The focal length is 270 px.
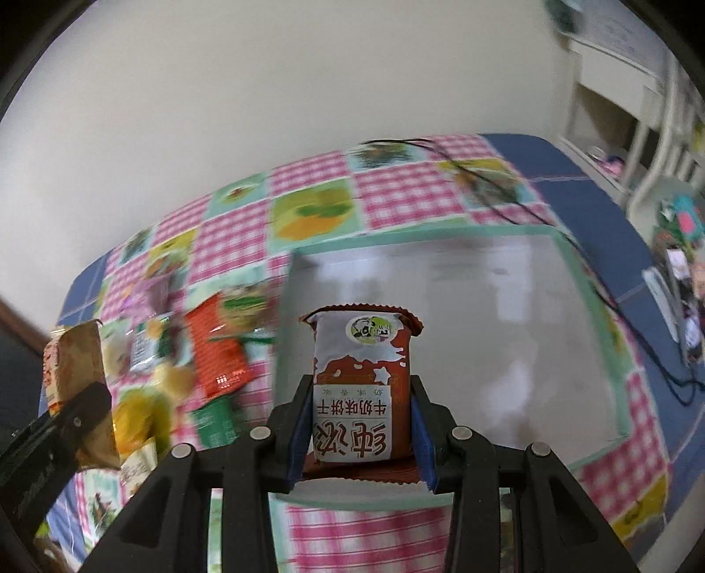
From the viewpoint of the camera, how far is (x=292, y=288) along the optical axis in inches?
9.84

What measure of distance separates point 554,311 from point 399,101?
0.397 metres

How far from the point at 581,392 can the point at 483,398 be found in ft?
0.331

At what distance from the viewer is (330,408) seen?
98mm

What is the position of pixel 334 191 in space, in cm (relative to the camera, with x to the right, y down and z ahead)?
(-3.1, -16.1, 34.1)

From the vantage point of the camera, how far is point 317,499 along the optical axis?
0.166 meters

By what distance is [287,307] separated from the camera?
234 mm

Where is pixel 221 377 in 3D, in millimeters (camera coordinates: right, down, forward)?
(-126, 63, 225)

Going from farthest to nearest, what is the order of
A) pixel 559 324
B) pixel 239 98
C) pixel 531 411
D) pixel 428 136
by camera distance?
pixel 428 136 > pixel 239 98 > pixel 559 324 > pixel 531 411

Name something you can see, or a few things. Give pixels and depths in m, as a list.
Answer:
- brown biscuit packet (361, 357): 0.106 m
- wide tray (591, 309): 0.190 m

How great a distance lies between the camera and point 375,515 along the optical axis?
0.159 meters

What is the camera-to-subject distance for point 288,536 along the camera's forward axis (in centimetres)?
15.4

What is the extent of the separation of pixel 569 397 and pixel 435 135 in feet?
1.473

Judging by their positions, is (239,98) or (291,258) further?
(239,98)

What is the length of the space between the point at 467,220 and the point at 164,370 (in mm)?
363

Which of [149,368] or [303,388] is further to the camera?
[149,368]

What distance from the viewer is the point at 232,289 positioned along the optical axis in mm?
256

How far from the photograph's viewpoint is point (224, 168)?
0.388 metres
